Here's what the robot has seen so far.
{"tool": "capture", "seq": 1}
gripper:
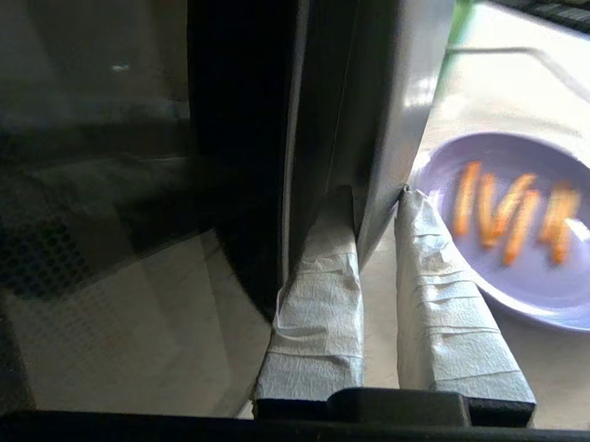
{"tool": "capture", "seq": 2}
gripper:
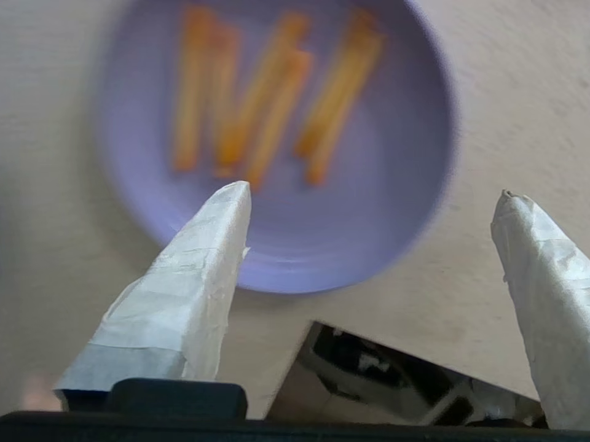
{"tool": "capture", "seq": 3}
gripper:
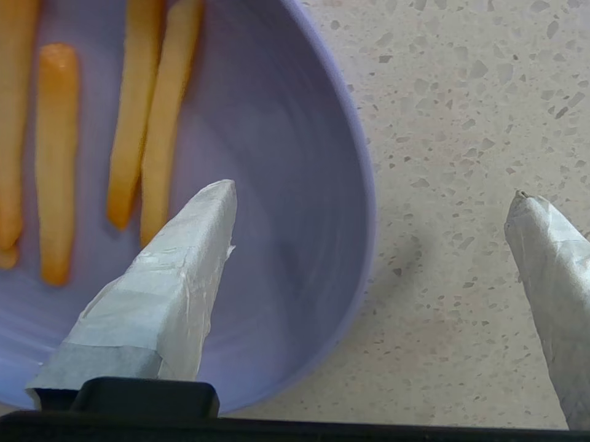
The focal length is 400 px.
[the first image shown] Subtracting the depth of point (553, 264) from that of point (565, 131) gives 4.6 in.
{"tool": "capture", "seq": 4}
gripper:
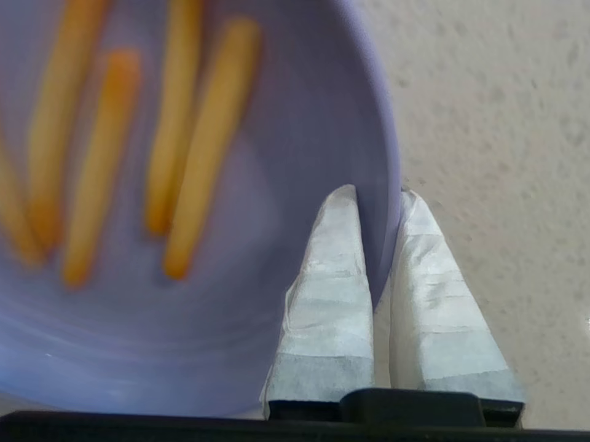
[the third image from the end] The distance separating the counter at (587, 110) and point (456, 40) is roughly 3.4 in.
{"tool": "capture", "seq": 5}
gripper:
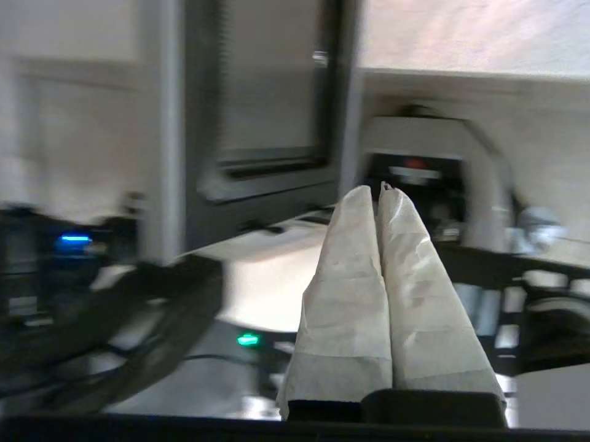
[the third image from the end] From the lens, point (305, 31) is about 4.4 in away.
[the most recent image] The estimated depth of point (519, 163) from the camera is 40.4 in.
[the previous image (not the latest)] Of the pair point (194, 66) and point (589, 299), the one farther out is point (589, 299).
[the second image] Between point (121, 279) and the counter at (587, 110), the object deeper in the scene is point (121, 279).
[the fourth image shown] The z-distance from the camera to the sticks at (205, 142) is 5.4 in.
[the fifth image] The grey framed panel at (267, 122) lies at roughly 13.0 in from the camera.
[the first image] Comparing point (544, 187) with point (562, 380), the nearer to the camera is point (562, 380).
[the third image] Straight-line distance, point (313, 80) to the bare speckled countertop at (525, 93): 2.6 in.
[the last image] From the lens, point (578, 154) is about 37.3 in away.
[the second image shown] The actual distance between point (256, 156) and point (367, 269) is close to 4.0 in.
